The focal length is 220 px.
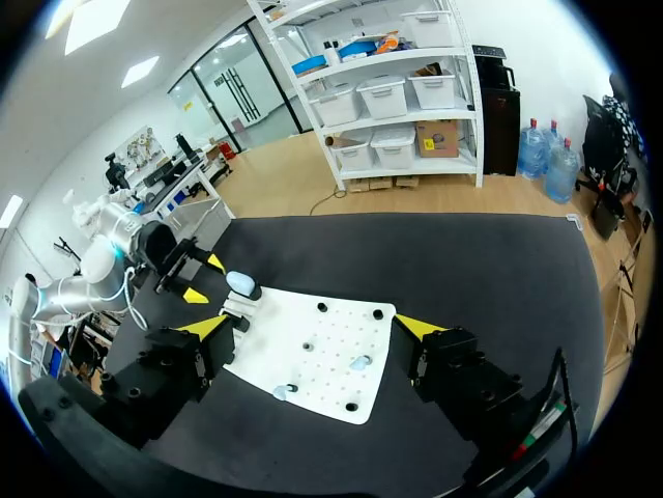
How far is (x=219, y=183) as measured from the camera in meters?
3.46

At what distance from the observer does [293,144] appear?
127.03 inches

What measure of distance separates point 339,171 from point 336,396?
5.637ft

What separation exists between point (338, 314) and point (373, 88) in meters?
1.27

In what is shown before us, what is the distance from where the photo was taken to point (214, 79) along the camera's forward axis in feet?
9.56

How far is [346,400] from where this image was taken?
0.20m

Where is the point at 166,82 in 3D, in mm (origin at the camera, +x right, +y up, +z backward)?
(-3300, 3466, -2911)

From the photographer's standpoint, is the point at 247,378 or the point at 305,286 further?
the point at 305,286

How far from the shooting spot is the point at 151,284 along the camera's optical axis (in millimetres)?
562

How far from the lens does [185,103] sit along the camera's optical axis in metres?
3.40

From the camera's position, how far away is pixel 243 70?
8.920ft

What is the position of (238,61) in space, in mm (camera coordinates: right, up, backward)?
(-1340, 3043, -2581)

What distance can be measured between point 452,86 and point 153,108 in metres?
5.11

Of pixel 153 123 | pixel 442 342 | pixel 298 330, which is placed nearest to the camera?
pixel 442 342

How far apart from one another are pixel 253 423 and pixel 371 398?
0.17 meters

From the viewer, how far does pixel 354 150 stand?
4.960ft

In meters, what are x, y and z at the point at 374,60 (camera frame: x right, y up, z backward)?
(0.325, 1.049, -0.914)

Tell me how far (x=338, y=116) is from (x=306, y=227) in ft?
3.92

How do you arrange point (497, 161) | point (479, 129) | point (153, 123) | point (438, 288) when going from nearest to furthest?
point (438, 288), point (479, 129), point (497, 161), point (153, 123)

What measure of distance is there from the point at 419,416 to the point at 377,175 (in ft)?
5.35

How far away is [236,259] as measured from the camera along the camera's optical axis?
46.8 cm

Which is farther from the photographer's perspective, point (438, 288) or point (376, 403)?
point (438, 288)

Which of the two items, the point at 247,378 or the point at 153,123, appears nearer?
the point at 247,378
